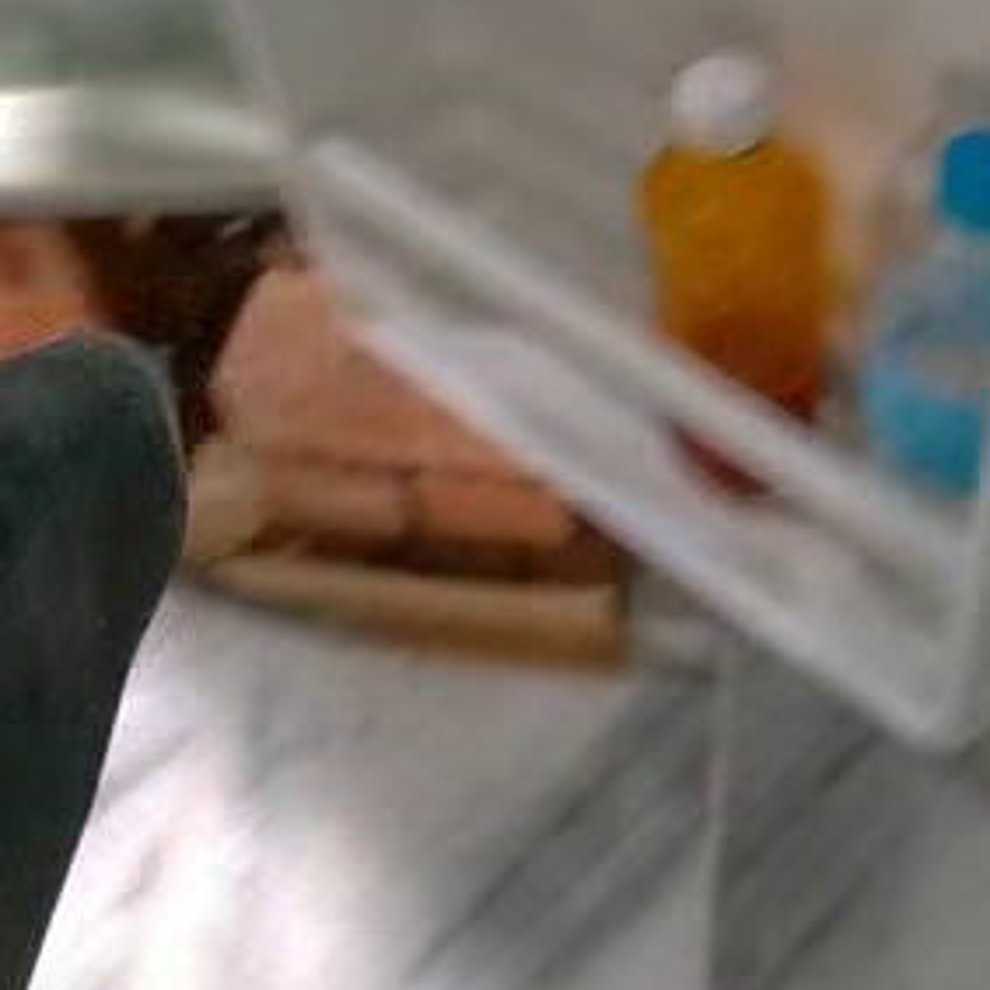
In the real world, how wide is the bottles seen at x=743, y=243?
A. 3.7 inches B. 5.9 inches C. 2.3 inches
C
